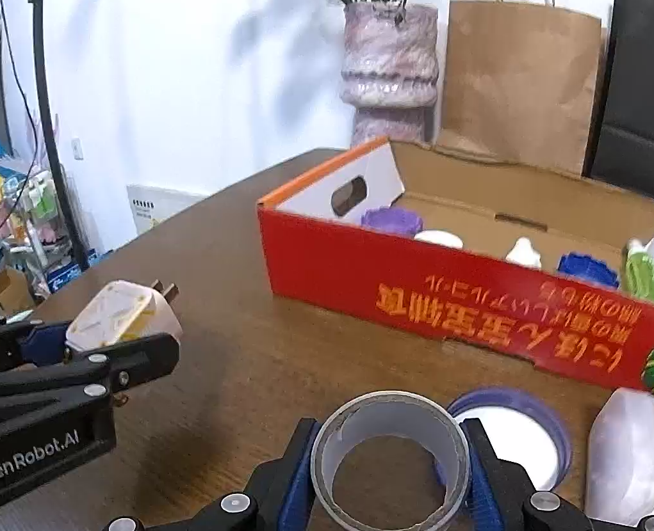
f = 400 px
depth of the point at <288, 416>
19.6 cm or so.
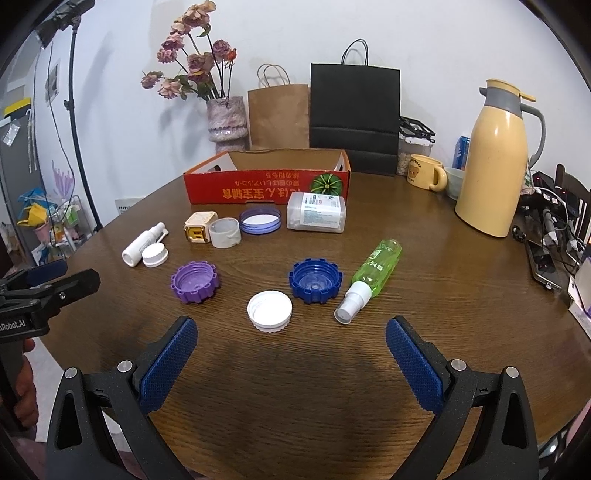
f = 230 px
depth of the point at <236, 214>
39.6 cm or so.
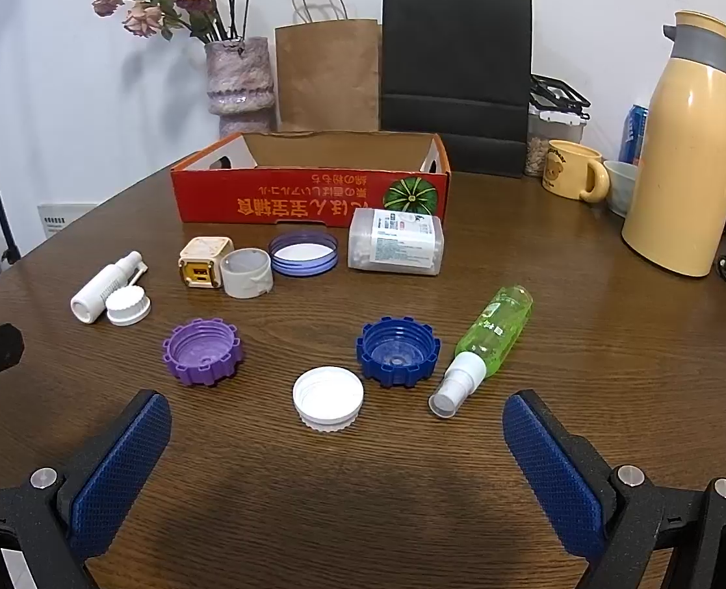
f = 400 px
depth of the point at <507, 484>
18.9 cm or so.
